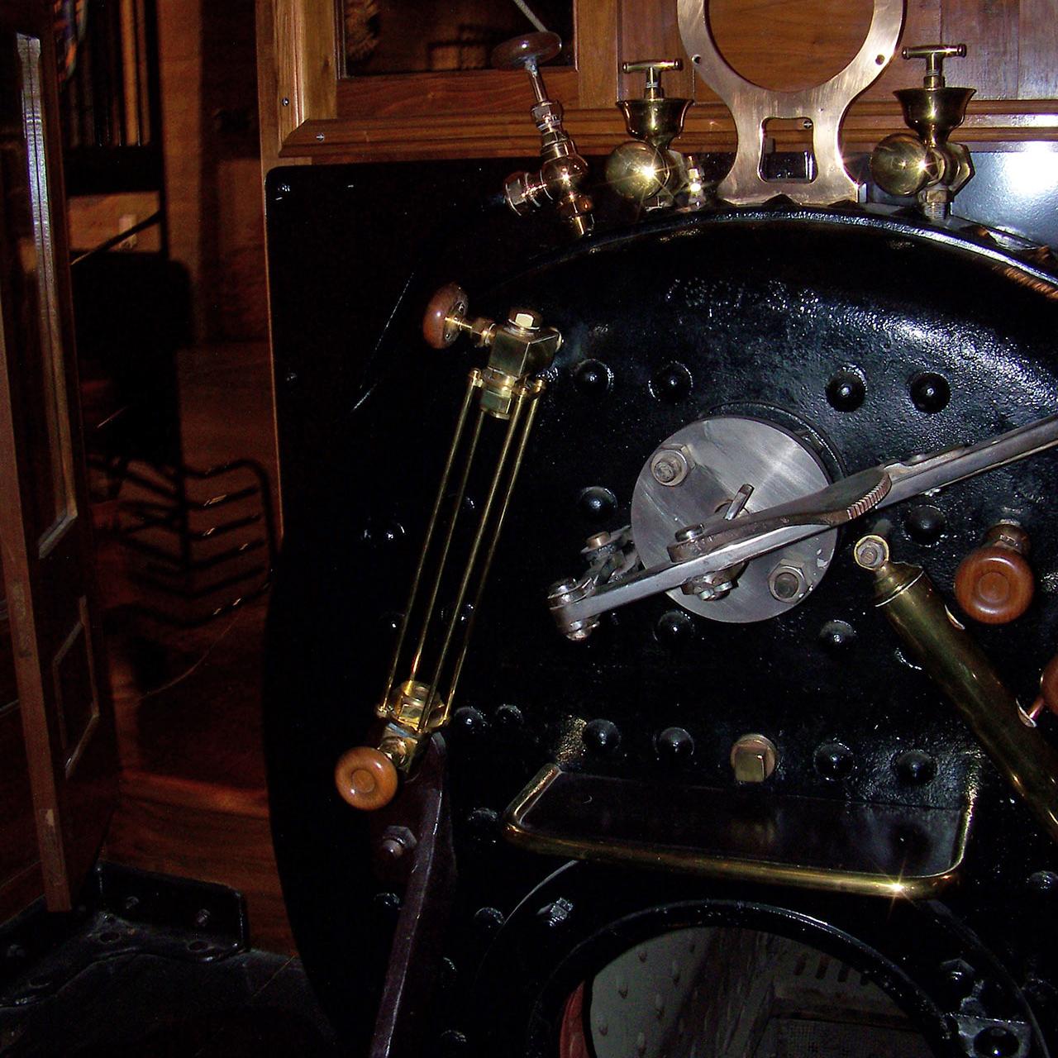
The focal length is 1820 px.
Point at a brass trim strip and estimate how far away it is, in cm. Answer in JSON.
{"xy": [722, 862], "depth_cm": 132.3}
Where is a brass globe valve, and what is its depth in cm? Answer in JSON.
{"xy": [554, 140], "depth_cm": 144.0}
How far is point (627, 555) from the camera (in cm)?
140.7
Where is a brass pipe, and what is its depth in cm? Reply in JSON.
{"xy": [494, 537], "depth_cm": 142.7}
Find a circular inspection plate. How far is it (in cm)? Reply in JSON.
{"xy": [714, 488], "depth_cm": 135.0}
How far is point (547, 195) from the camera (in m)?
1.452
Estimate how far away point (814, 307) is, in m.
1.328
